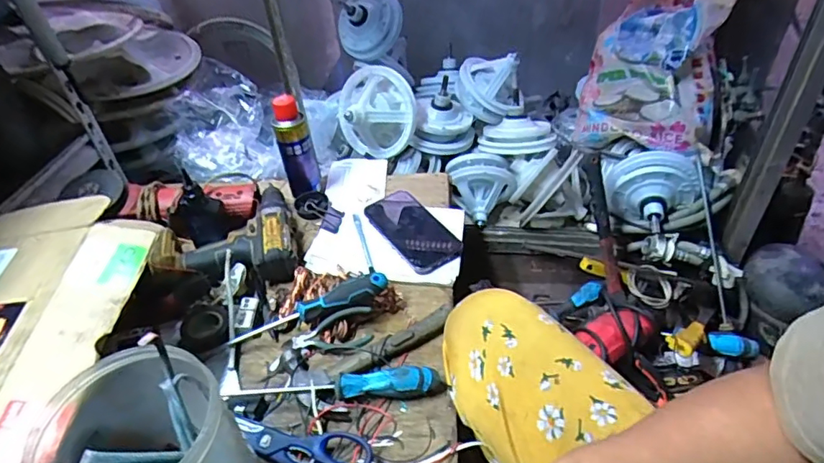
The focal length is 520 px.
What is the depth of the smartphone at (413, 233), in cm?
75.9
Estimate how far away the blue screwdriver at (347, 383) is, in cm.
57.3
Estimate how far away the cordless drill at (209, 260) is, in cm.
75.2
